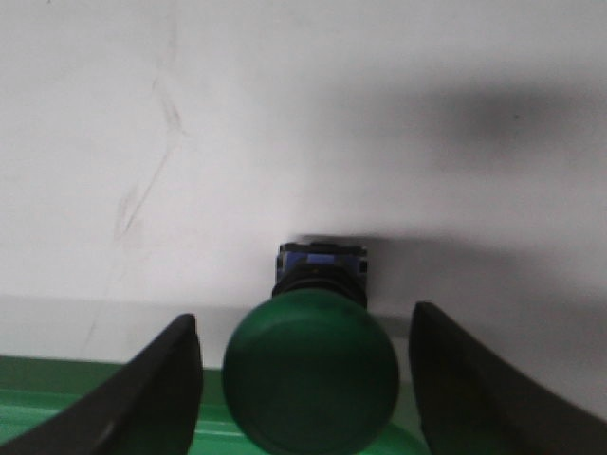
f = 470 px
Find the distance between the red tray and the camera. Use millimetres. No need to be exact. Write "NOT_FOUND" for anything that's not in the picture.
NOT_FOUND
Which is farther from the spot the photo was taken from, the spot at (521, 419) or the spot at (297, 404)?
the spot at (297, 404)
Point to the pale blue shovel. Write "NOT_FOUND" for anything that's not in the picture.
NOT_FOUND
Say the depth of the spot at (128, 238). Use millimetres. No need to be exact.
181 mm
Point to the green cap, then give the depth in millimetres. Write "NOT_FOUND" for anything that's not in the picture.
(312, 371), 100 mm
